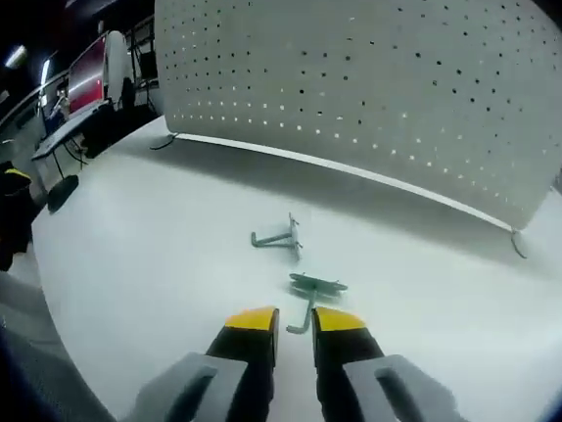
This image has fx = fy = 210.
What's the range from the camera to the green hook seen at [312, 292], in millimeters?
Estimated at 151 mm.
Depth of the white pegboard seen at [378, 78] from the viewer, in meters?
The camera is 0.176 m from the white pegboard seen at [378, 78].
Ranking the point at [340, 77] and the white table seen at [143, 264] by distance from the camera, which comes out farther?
The point at [340, 77] is further.
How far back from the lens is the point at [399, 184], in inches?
Around 10.1 in.
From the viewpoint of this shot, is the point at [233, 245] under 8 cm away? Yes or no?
no
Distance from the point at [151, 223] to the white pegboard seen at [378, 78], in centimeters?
That's roughly 30.2 cm.
